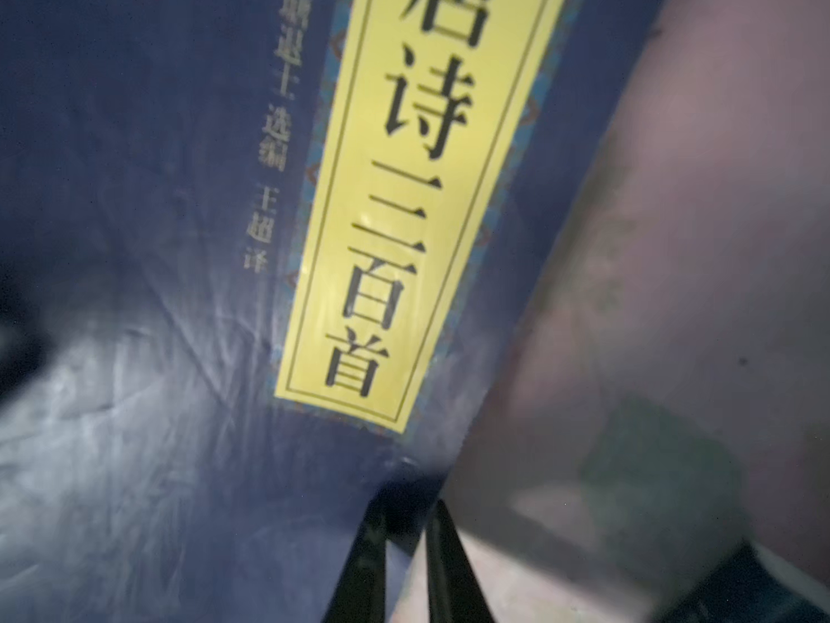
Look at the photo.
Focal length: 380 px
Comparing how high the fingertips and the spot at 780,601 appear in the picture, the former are higher.
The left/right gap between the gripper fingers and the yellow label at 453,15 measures 0.008 m right.
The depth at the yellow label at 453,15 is 0.053 m.
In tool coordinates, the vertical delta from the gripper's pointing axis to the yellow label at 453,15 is 0.097 m up.
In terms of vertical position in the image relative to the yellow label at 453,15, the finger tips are further down.
